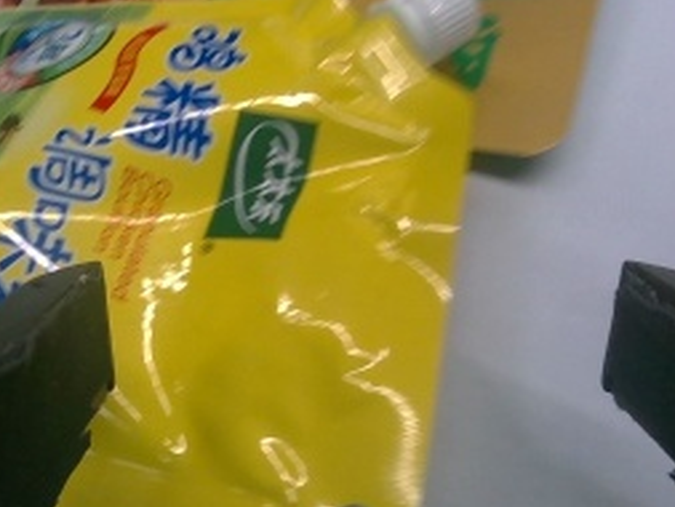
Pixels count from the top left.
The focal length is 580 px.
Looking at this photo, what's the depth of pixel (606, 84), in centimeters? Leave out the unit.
17
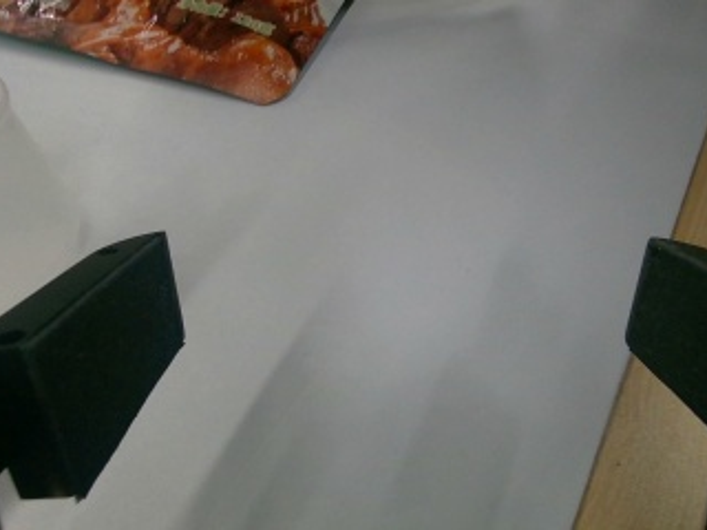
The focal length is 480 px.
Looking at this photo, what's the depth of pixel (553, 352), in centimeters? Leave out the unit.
13
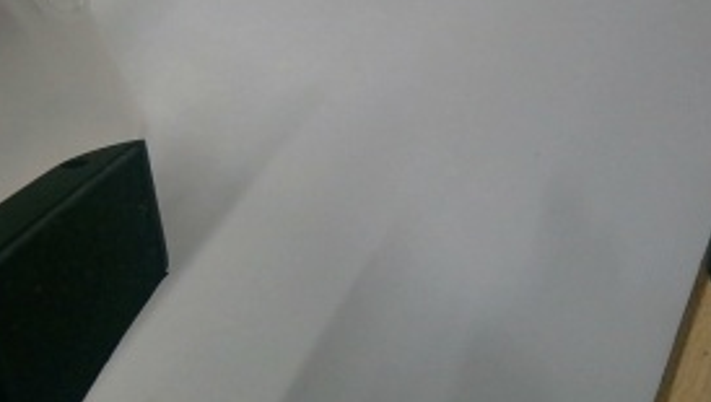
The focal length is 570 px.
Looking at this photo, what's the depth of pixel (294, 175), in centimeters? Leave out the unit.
17
